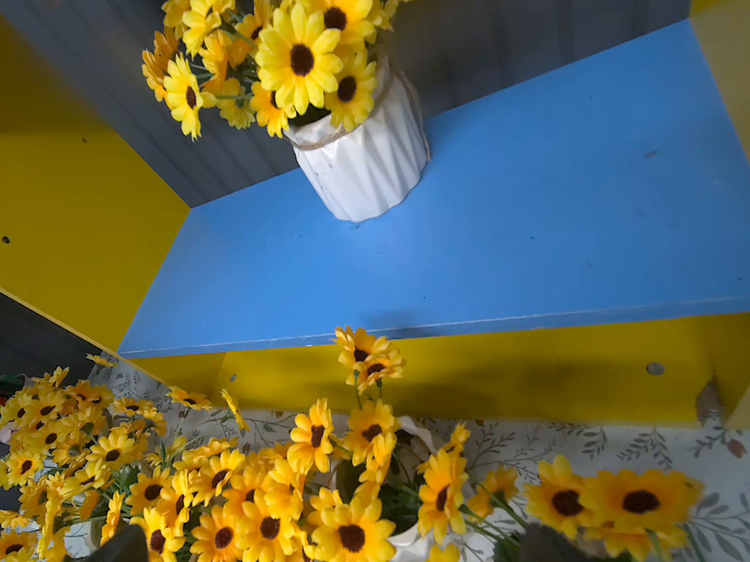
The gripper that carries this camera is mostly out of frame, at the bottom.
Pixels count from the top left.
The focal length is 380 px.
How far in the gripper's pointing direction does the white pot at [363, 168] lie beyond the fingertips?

22.4 centimetres ahead.

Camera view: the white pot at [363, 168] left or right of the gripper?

Right, I think.

